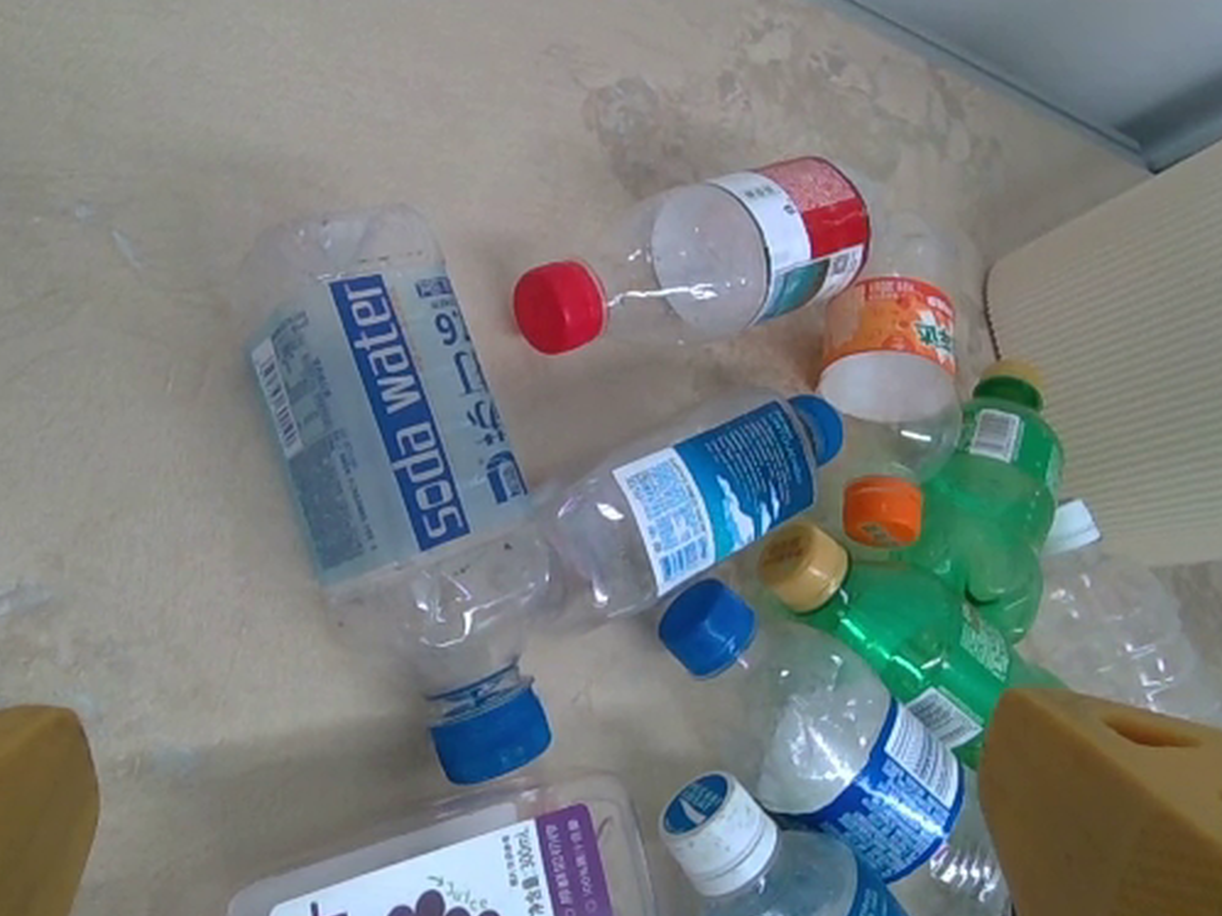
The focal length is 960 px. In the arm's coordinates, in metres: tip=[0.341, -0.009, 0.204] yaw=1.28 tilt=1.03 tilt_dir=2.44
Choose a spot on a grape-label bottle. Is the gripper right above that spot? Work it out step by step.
Grape-label bottle: pixel (456, 909)
Spot straight below the gripper: (115, 799)
Offset right in the picture ≈ 0.077 m
Offset up in the picture ≈ -0.024 m
Picture right, in the arm's axes = (cos(yaw), sin(yaw)) = (cos(1.28), sin(1.28)) = (0.287, 0.958)
Picture up, in the arm's axes = (-sin(yaw), cos(yaw)) = (-0.958, 0.287)
Move = offset right * picture right + offset up * picture up = 0.077 * (0.287, 0.958) + (-0.024) * (-0.958, 0.287) = (0.045, 0.067) m
Goal = tip + move = (0.341, -0.009) + (0.045, 0.067) = (0.386, 0.058) m
Distance to move = sqrt(0.045^2 + 0.067^2) = 0.081 m
Lined up (within 0.02 m)? 0.081 >= 0.02, so no
